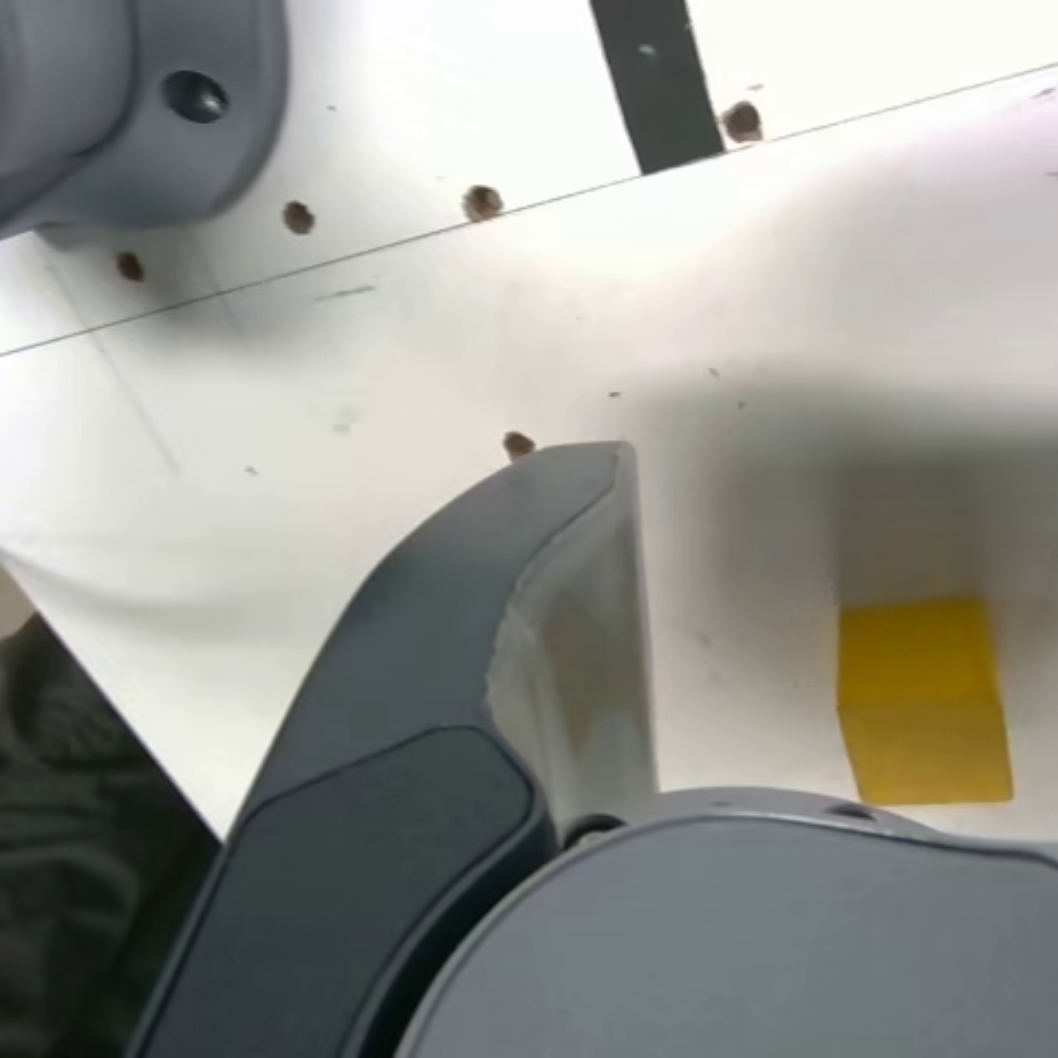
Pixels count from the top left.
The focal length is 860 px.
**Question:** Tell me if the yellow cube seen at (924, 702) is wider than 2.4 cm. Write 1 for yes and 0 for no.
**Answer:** 1

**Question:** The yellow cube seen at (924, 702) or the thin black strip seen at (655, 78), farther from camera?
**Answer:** The farther one is the yellow cube.

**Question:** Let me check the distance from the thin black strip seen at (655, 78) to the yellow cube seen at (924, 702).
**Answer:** Just about 16.1 cm.

